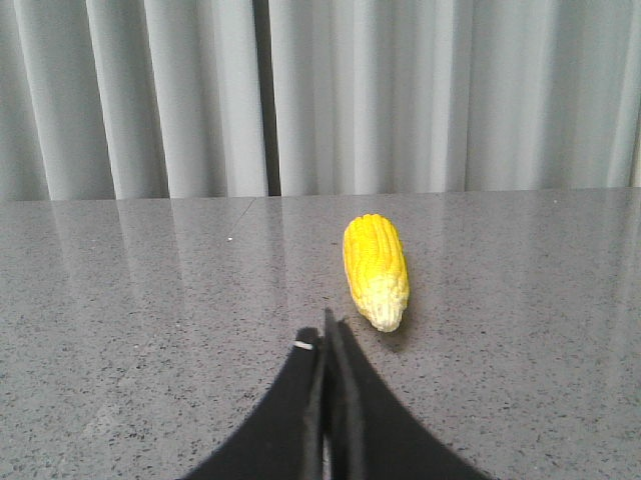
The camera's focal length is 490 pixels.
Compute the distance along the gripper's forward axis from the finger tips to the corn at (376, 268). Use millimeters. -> around 227 mm
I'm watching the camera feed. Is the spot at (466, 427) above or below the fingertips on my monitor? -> below
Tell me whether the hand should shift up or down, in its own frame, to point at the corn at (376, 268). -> down
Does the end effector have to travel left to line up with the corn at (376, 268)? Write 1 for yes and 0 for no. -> 0
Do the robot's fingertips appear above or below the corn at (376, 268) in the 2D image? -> below
